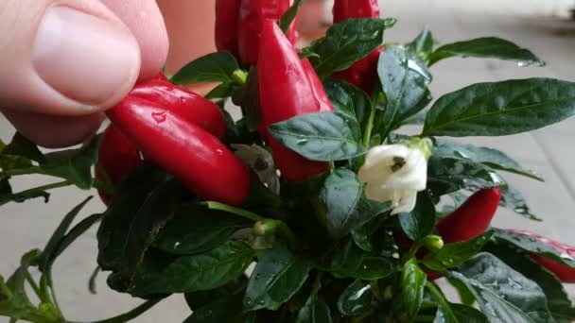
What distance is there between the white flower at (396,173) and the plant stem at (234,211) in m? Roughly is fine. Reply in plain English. From the white flower at (396,173) to the plant stem at (234,211) it is 0.03 meters.
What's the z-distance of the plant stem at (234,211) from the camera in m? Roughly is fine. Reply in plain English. Looking through the camera, the plant stem at (234,211) is about 0.17 meters away.
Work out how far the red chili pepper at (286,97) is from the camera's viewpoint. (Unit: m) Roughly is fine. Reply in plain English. From where the picture was taken, the red chili pepper at (286,97) is about 0.16 meters away.
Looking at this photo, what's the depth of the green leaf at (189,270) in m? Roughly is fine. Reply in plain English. The z-distance from the camera to the green leaf at (189,270) is 0.16 meters.
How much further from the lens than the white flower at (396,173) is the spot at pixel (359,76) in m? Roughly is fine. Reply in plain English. The depth gap between the white flower at (396,173) and the farther spot at pixel (359,76) is 0.04 meters.
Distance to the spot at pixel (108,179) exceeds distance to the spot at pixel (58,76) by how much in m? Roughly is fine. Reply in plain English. The spot at pixel (108,179) is more remote from the camera than the spot at pixel (58,76) by 0.04 meters.
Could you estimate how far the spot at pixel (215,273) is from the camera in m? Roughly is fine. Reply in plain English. From where the picture was taken, the spot at pixel (215,273) is about 0.17 meters away.
